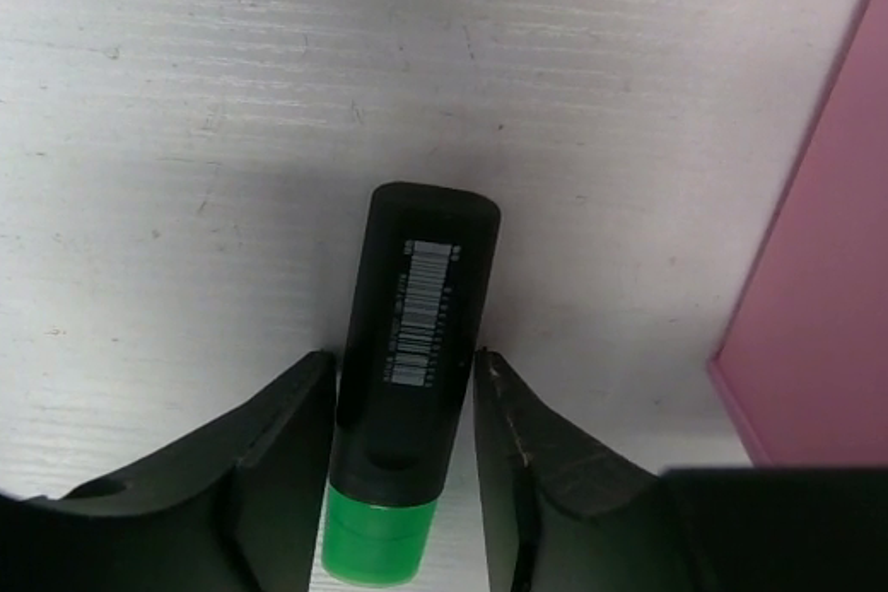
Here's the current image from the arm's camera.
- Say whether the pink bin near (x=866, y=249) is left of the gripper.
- no
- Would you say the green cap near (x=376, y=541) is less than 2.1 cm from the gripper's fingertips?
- no
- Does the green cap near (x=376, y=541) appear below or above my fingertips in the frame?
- below
